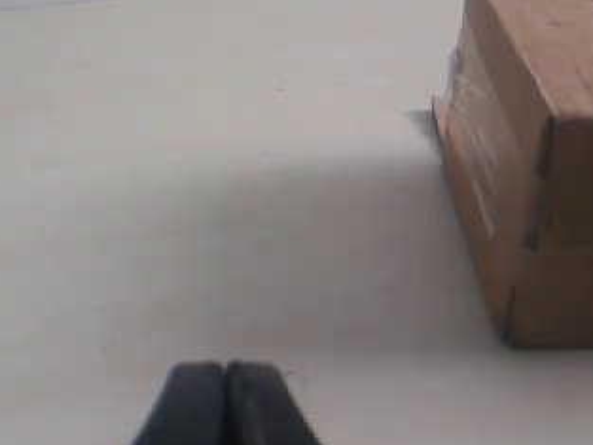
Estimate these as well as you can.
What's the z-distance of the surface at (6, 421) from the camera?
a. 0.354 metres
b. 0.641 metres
a. 0.354 metres
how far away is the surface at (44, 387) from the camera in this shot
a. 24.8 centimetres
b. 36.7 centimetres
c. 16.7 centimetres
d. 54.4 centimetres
b. 36.7 centimetres
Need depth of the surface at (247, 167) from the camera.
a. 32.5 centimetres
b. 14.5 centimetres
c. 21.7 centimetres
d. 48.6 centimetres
d. 48.6 centimetres
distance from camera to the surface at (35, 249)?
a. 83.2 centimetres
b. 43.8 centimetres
b. 43.8 centimetres
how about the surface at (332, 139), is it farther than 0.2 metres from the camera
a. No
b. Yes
b. Yes
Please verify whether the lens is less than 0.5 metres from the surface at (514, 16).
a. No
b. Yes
b. Yes
